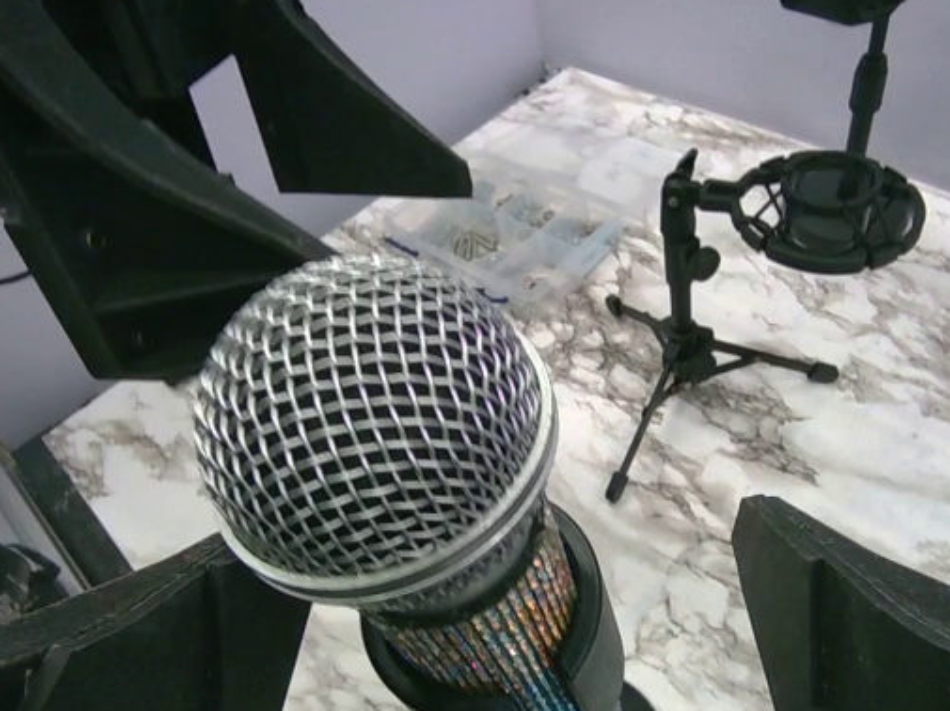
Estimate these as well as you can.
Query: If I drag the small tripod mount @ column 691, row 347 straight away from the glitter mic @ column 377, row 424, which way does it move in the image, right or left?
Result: right
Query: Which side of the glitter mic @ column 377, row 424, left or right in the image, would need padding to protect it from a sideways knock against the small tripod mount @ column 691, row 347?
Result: right
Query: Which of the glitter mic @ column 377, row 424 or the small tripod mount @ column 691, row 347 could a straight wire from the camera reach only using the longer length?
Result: the small tripod mount
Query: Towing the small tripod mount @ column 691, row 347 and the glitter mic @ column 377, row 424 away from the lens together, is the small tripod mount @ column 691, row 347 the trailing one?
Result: no
